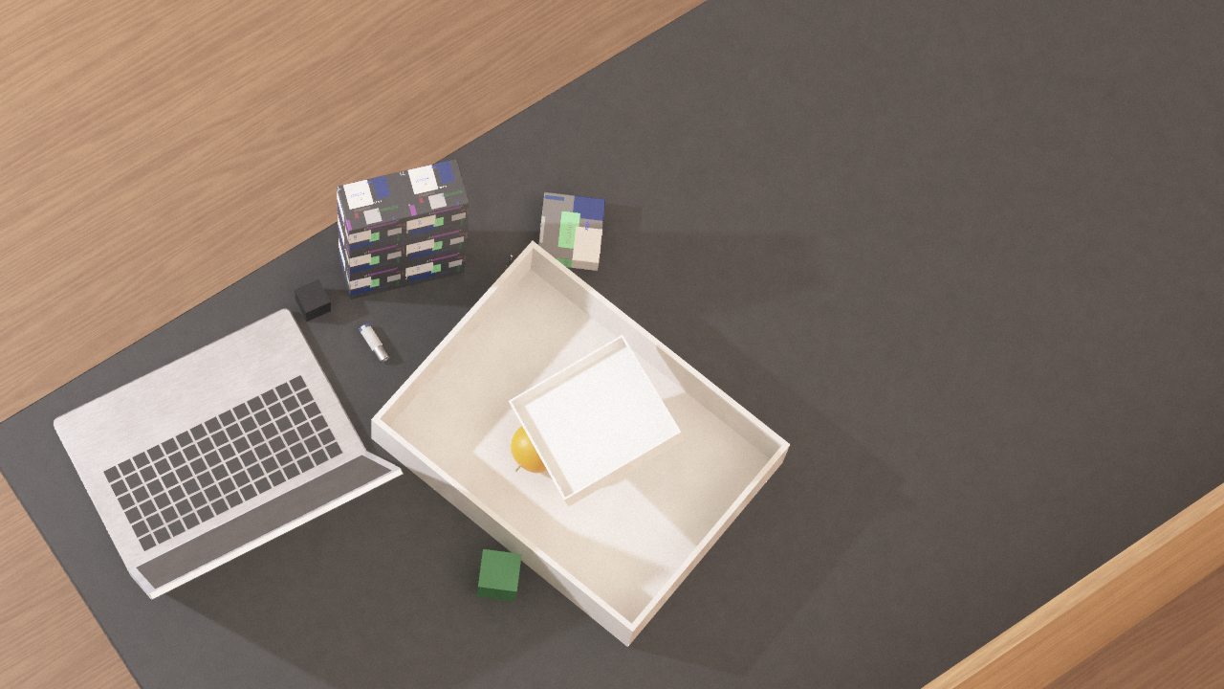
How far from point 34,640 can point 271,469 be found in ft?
2.545

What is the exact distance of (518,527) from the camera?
3634 mm

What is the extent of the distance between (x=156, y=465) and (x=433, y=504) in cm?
33.4

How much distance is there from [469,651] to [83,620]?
0.880 m

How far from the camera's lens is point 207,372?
3.661m

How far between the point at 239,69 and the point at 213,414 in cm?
103.1

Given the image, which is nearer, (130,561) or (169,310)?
(130,561)

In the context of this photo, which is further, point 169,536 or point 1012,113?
point 1012,113

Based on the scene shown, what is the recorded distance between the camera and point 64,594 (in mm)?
4260

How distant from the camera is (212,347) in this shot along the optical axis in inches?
144.55

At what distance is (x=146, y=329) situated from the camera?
4.398m

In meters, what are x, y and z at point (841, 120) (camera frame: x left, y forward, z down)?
(-0.291, 3.845, -0.285)

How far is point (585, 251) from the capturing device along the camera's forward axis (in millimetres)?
3731

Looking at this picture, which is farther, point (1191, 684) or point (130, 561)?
point (1191, 684)

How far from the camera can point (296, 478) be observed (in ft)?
11.893

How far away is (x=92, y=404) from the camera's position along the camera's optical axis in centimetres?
363.7

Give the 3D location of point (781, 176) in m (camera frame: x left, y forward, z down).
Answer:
(-0.214, 3.813, -0.211)
